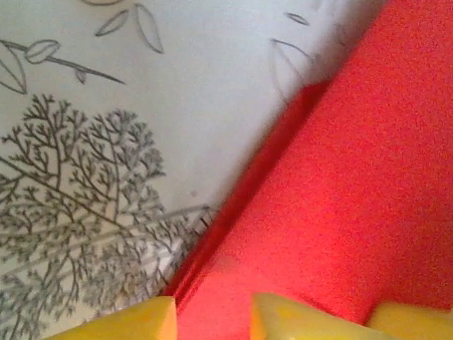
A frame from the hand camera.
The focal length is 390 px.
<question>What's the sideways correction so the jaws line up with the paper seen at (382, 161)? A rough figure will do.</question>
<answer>2 inches right.</answer>
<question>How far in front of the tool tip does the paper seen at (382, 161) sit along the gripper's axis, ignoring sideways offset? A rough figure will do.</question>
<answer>Around 2 inches forward.</answer>
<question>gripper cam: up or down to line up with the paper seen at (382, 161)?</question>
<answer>Up from the camera's view.</answer>
